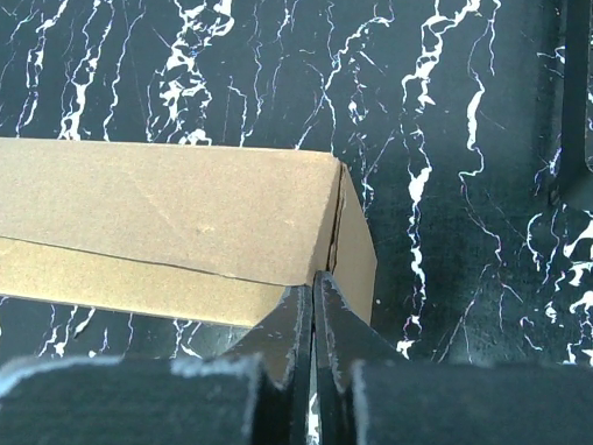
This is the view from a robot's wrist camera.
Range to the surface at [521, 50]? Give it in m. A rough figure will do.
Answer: 0.34 meters
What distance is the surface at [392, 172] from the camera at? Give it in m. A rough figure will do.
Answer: 0.34 meters
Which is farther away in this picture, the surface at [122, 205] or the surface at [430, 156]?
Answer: The surface at [430, 156]
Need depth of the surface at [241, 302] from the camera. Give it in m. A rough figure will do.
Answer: 0.15 meters
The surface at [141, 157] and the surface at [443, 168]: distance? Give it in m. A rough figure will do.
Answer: 0.23 meters
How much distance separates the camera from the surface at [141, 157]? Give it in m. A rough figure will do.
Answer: 0.18 meters
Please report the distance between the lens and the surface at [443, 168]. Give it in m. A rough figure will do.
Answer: 0.33 meters
